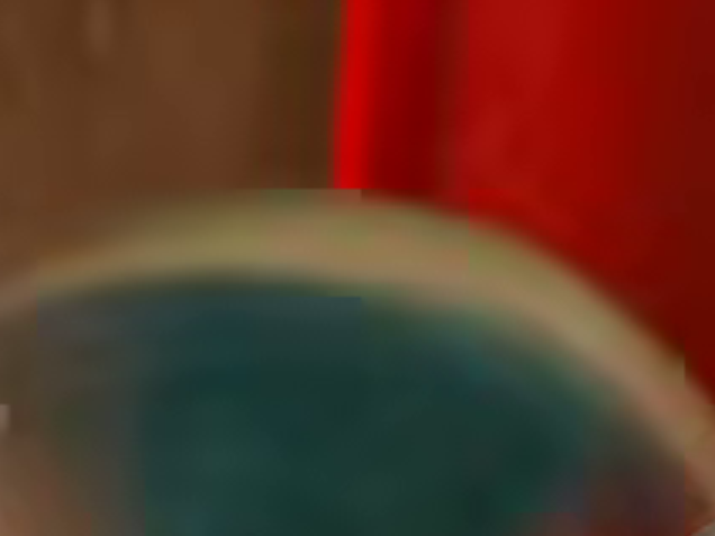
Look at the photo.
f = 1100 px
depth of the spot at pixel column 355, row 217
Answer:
16.2 centimetres
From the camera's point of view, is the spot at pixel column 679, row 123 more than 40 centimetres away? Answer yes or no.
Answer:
No
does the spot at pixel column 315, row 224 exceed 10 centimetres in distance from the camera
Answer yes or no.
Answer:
Yes
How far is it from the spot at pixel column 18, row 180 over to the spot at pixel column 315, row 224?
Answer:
4.5 centimetres
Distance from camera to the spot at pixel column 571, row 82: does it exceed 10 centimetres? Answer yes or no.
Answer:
Yes
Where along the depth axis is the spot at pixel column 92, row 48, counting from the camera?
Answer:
15.9 centimetres
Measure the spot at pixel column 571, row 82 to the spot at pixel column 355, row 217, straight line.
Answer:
3.6 centimetres
